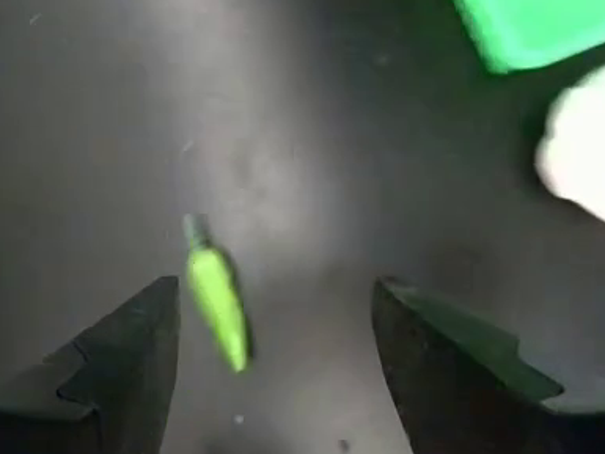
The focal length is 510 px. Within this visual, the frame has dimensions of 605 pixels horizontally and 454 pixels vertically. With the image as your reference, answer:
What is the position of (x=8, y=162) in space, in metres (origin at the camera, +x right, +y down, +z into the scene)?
(-0.148, -0.032, 0.240)

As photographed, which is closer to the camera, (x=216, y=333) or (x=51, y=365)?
(x=51, y=365)

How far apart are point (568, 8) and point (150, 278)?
0.204 metres

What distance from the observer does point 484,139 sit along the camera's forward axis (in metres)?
0.213

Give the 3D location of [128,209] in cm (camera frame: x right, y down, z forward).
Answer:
(-8.2, -0.8, 23.1)

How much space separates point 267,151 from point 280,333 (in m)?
0.079

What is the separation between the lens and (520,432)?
6.5 cm

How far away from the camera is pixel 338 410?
0.217 meters

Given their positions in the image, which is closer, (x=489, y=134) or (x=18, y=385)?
(x=18, y=385)

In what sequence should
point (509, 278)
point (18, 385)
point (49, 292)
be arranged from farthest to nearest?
point (49, 292)
point (509, 278)
point (18, 385)

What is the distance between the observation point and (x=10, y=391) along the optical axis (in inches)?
2.25

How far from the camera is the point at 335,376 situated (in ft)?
0.714

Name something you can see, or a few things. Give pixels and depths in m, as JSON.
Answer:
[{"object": "green chili pepper", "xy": [217, 303], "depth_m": 0.211}]

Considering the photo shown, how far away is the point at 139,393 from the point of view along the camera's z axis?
0.233ft

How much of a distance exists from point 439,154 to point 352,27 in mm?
66

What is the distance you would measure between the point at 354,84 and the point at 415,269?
0.082m

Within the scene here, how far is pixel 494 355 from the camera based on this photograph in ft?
0.242

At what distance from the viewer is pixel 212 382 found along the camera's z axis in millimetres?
224
